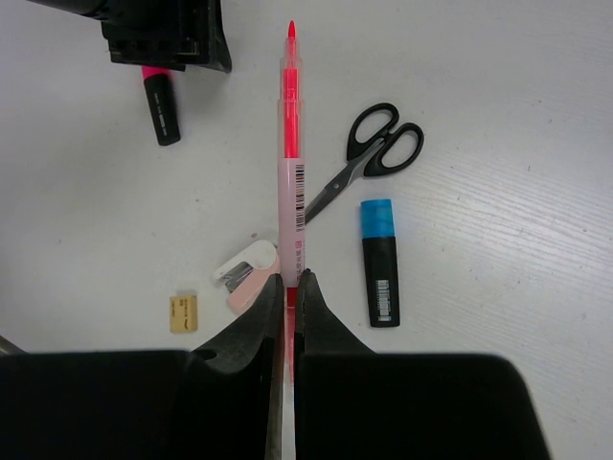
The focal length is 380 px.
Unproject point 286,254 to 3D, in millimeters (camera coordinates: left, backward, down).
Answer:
(8, -136, 8)

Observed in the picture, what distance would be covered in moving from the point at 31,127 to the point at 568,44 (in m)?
0.55

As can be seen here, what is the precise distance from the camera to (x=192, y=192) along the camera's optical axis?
0.37 m

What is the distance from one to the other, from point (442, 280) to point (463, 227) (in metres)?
0.05

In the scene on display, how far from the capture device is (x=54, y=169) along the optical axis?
415 mm

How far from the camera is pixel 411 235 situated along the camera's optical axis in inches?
12.52

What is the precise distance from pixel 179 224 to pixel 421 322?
0.24 metres

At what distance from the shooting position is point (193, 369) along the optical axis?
0.04 metres

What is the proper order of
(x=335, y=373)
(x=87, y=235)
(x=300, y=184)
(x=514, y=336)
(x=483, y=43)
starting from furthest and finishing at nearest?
(x=87, y=235) > (x=483, y=43) > (x=514, y=336) > (x=300, y=184) > (x=335, y=373)

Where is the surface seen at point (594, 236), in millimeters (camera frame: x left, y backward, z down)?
(-220, -287, 3)

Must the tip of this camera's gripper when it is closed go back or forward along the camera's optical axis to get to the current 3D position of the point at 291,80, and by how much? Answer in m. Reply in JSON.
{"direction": "back", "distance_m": 0.021}

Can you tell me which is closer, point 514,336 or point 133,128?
point 514,336

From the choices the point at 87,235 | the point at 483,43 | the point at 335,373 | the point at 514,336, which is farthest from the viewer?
the point at 87,235

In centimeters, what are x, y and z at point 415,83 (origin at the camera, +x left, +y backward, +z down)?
(-9.6, -33.8, -13.4)

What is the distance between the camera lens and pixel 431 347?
0.30 metres

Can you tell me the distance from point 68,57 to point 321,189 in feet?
1.14

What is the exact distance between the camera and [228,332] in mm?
89

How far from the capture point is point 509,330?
0.952 feet

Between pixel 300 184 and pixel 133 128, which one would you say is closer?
pixel 300 184

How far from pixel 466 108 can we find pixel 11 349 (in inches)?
19.95

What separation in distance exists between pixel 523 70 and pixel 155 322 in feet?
1.31

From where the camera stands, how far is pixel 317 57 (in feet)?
1.19

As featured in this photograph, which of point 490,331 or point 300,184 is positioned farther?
point 490,331

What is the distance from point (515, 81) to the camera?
0.32 meters

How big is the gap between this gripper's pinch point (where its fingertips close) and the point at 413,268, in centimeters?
18.9

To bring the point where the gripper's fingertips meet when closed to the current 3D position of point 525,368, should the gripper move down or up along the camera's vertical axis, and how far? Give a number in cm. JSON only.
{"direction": "down", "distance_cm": 8.4}

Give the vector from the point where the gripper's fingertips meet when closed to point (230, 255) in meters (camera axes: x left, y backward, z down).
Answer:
(0.067, -0.202, 0.002)
